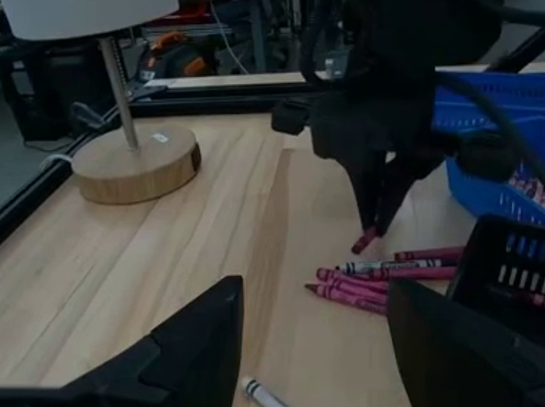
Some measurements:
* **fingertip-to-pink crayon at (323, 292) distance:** 237 mm
